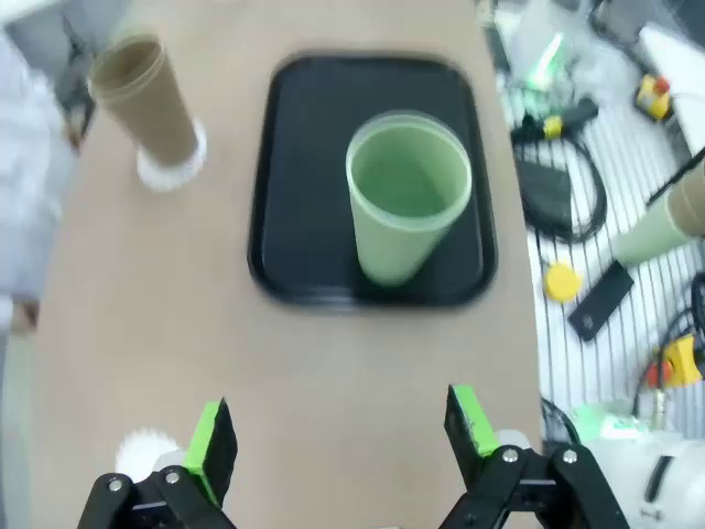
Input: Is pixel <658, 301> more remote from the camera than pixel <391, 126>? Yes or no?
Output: yes
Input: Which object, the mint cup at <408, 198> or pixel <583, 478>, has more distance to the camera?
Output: the mint cup at <408, 198>
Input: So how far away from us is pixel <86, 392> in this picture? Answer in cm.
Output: 36.6 centimetres
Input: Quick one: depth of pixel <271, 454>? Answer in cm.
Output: 35.6 centimetres
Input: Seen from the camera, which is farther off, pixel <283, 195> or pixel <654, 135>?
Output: pixel <654, 135>
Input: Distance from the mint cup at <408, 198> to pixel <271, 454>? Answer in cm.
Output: 27.7 centimetres
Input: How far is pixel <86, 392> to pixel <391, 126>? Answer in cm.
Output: 41.1 centimetres
